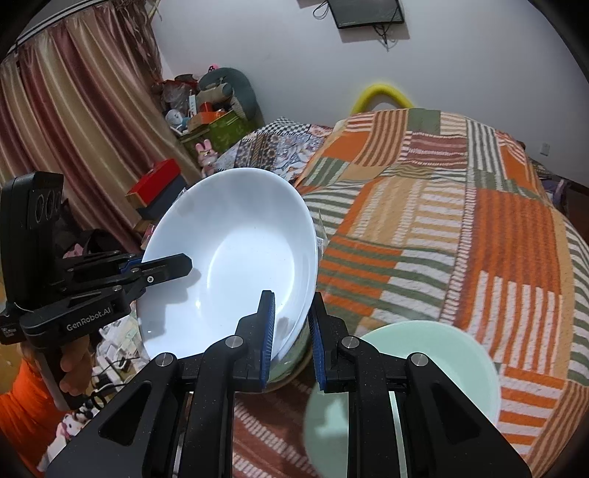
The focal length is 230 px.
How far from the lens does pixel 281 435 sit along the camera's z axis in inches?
6.87

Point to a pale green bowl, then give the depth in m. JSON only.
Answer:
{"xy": [434, 353], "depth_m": 0.174}

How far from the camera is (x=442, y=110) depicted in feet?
3.211

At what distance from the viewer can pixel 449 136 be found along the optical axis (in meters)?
0.472

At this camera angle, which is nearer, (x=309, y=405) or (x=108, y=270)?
(x=108, y=270)

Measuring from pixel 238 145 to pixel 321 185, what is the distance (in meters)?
0.550

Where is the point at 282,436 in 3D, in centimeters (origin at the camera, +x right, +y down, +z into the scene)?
(-0.6, 19.9, 17.3)

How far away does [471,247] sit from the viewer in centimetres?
23.0

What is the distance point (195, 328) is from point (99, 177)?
1.605 meters

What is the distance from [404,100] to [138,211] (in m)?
1.635

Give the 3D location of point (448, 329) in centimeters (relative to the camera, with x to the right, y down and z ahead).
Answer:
(16.1, 8.5, 17.5)

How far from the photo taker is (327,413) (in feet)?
0.555

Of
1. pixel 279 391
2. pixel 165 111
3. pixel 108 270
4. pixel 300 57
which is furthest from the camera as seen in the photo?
pixel 165 111

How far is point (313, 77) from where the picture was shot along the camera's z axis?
120.4 cm

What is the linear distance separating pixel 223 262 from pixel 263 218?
0.050 meters

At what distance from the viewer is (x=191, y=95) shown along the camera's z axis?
1371 millimetres

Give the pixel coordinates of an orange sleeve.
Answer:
[26, 412]

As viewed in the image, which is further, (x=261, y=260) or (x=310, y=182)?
(x=310, y=182)

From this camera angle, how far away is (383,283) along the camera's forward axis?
265 millimetres
